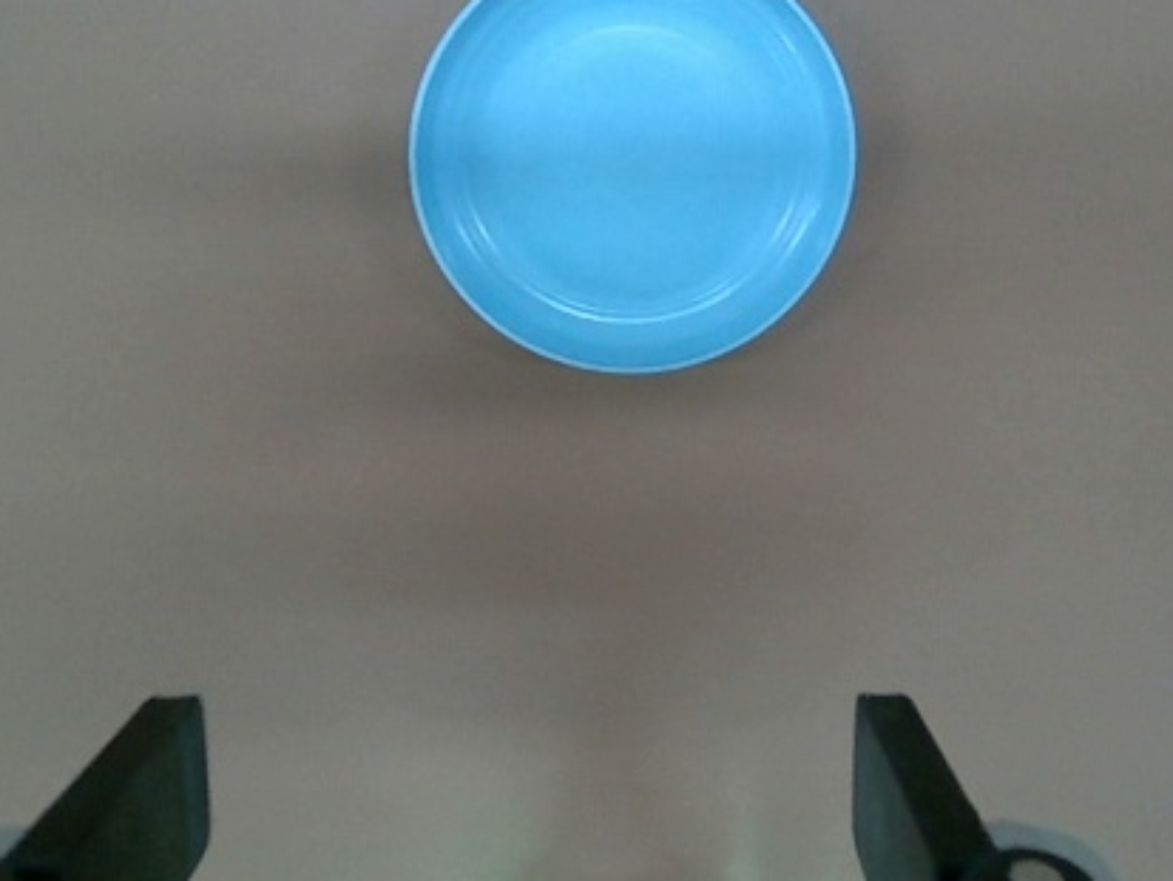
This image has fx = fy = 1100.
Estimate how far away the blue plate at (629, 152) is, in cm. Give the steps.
True size ≈ 19.7 cm
Edges: (410, 154), (856, 154)
Size in the image = 856 - 410 = 446 px
Distance = focal length × true size / size in the image = 1100 × 19.7 / 446 = 48.6 cm
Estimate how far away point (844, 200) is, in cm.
49.5
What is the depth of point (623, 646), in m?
0.594
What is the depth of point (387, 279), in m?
0.526
